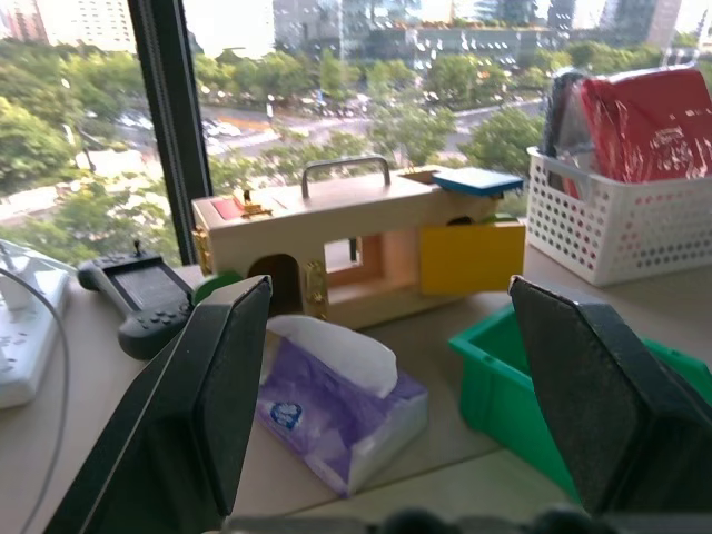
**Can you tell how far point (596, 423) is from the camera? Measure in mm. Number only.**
70

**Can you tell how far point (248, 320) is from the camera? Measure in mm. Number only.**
85

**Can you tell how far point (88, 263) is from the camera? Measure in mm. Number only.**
554

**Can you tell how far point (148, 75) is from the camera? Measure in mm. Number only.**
690

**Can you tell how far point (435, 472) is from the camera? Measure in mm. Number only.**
306

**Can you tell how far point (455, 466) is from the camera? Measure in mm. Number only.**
309

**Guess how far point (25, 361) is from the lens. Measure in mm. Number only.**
397

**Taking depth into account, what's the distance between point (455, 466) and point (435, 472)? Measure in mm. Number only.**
15

